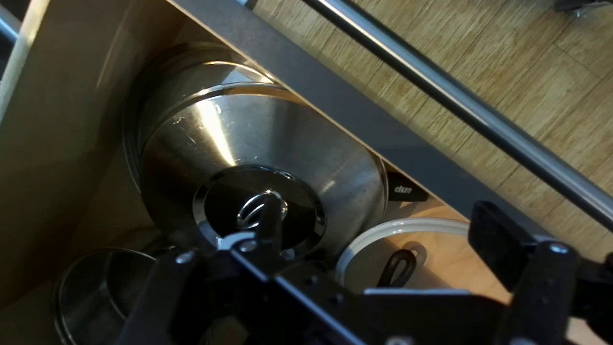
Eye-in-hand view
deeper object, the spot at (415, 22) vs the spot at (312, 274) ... the spot at (415, 22)
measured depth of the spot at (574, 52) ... 0.763 meters
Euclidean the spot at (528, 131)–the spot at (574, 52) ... 0.185 meters
